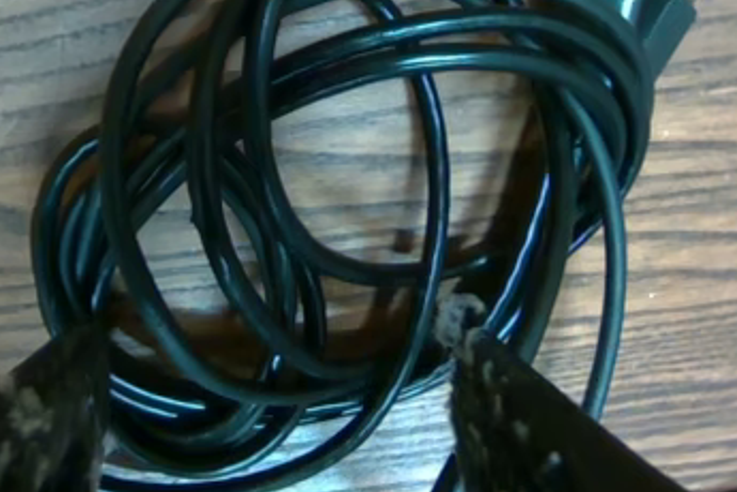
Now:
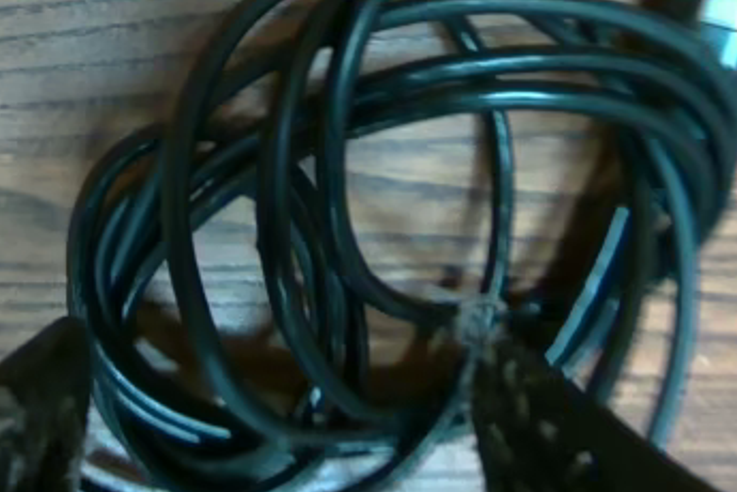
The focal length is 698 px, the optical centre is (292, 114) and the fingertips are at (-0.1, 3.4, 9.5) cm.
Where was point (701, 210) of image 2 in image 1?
[619, 154]
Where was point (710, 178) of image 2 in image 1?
[622, 122]
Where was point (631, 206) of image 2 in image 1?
[552, 157]
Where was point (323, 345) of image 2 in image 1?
[277, 315]
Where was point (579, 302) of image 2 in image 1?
[523, 253]
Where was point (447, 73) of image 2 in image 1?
[358, 46]
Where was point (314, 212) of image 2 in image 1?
[257, 192]
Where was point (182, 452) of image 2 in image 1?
[161, 429]
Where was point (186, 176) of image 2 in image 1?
[122, 171]
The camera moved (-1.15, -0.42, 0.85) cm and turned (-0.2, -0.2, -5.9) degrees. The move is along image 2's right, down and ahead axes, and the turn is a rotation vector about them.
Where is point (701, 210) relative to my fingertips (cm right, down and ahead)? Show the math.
Match in image 1: (619, 154)
Lens distortion: small
Without the rotation = (619, 154) rotated by (0.2, 0.2, 5.9) degrees = (616, 185)
Parallax in x = 616 − 701 = -85 px
Pixels from centre = 616 − 292 = 324 px
Depth = (focal length × move right − pixels from centre × move ahead) ÷ parallax = (698 × (-1.15) − 324 × 0.85) ÷ (-85) = (-802.7 − 275.4) ÷ (-85) = -1078.1 ÷ (-85) = 12.7 cm
Right of the camera = (x − centre x) × depth ÷ focal length = (701 − 292) × 12.7 ÷ 698 = 7.4 cm
Down from the camera = (y − centre y) × depth ÷ focal length = (210 − 114) × 12.7 ÷ 698 = 1.7 cm
From the fingertips = (right, down, depth) − fingertips = (7.4, 1.7, 12.7) − (-0.1, 3.4, 9.5) = (7.5, -1.7, 3.2) cm
Between the fingers? no
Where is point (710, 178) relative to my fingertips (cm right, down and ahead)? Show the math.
Match in image 1: (622, 122)
Lens distortion: small
Without the rotation = (622, 122) rotated by (0.2, 0.2, 5.9) degrees = (622, 154)
Parallax in x = 622 − 710 = -88 px
Pixels from centre = 622 − 292 = 330 px
Depth = (focal length × move right − pixels from centre × move ahead) ÷ parallax = (698 × (-1.15) − 330 × 0.85) ÷ (-88) = (-802.7 − 280.5) ÷ (-88) = -1083.2 ÷ (-88) = 12.3 cm
Right of the camera = (x − centre x) × depth ÷ focal length = (710 − 292) × 12.3 ÷ 698 = 7.4 cm
Down from the camera = (y − centre y) × depth ÷ focal length = (178 − 114) × 12.3 ÷ 698 = 1.1 cm
From the fingertips = (right, down, depth) − fingertips = (7.4, 1.1, 12.3) − (-0.1, 3.4, 9.5) = (7.5, -2.3, 2.8) cm
Between the fingers? no
